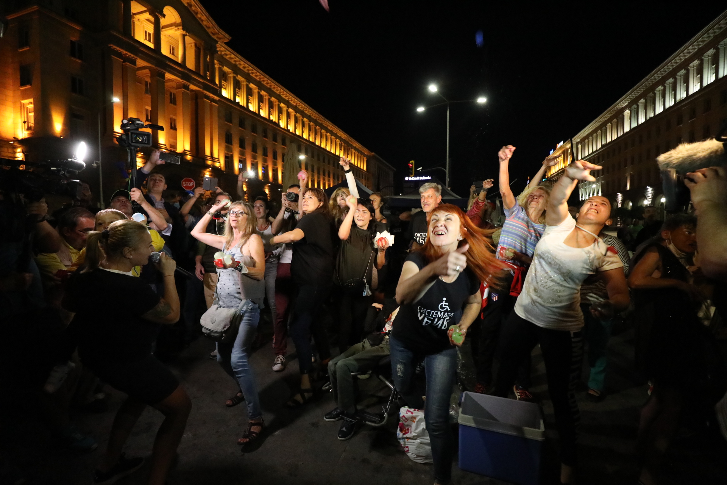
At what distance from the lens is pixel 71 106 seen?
28328 millimetres

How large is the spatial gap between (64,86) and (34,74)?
1.76m

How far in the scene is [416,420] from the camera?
2891mm

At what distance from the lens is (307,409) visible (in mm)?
3719

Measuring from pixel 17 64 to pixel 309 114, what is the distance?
46.5 meters

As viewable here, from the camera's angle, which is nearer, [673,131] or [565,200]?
[565,200]

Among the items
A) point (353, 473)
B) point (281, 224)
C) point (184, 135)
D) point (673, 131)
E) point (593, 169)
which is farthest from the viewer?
point (673, 131)

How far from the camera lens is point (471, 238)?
253 centimetres

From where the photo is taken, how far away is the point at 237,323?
3.20 m

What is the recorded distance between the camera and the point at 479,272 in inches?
100

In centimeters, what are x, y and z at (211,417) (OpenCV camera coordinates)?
(-148, 170, 356)

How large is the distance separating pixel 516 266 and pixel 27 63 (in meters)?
37.7

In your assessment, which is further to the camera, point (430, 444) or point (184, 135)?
point (184, 135)

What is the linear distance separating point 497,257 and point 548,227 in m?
1.10

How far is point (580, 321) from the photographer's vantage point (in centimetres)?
266

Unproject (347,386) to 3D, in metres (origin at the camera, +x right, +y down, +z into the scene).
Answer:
(-0.14, 1.29, 3.29)

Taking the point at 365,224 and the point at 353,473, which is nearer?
the point at 353,473

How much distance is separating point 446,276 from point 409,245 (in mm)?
4616

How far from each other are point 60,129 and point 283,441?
112ft

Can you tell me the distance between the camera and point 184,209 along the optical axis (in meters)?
5.72

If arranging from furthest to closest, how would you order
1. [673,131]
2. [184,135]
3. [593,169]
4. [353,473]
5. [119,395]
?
[673,131] → [184,135] → [119,395] → [353,473] → [593,169]

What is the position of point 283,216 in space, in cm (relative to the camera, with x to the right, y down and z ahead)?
(-109, -36, 502)

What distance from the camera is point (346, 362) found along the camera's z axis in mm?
3316
